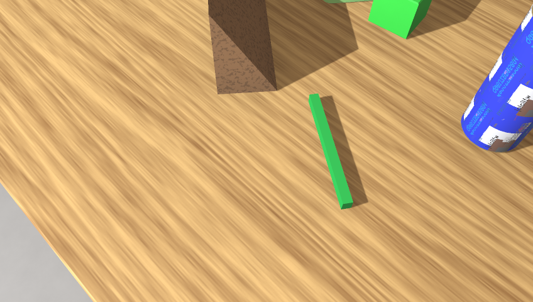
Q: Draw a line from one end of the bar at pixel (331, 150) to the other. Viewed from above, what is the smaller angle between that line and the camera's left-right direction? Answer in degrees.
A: 80°
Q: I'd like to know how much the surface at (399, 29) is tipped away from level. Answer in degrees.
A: 90°
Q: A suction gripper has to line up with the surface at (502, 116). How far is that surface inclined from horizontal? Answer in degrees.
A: 90°
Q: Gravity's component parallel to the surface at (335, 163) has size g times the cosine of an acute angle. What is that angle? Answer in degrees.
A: 90°
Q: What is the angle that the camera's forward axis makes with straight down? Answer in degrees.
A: 33°
